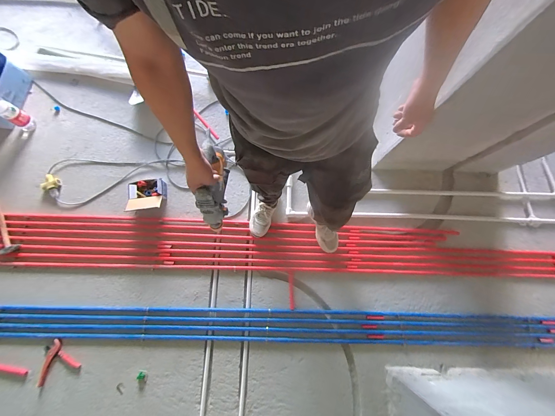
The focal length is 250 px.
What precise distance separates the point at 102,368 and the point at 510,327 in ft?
6.984

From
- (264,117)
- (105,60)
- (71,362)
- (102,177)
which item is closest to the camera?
(264,117)

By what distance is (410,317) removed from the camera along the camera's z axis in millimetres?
1295

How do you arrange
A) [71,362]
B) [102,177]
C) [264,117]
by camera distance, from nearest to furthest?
[264,117] → [71,362] → [102,177]

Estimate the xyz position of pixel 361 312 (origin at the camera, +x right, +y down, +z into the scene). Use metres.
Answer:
(0.453, 0.563, 1.318)

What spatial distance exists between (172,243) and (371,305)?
1.145 meters

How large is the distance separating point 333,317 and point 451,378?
0.601 meters

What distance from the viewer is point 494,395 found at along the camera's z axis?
3.470ft

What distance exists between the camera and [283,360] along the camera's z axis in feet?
4.084

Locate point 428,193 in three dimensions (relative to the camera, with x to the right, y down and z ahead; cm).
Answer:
(92.8, -9.2, 150.8)

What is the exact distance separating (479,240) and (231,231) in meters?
1.495

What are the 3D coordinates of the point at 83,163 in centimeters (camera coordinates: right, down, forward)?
(-116.9, -26.9, 147.4)

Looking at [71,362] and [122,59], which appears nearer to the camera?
[71,362]

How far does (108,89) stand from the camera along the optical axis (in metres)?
1.586

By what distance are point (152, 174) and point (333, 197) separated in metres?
1.153

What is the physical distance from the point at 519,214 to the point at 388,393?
1.311 metres

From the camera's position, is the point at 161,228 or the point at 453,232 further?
the point at 453,232

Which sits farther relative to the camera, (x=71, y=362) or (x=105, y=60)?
(x=105, y=60)

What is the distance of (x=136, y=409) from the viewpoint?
3.901 ft

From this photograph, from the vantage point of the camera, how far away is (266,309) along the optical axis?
1.294m

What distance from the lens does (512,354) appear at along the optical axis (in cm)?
134.2

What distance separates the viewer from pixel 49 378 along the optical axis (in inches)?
47.76

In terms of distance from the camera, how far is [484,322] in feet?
4.330
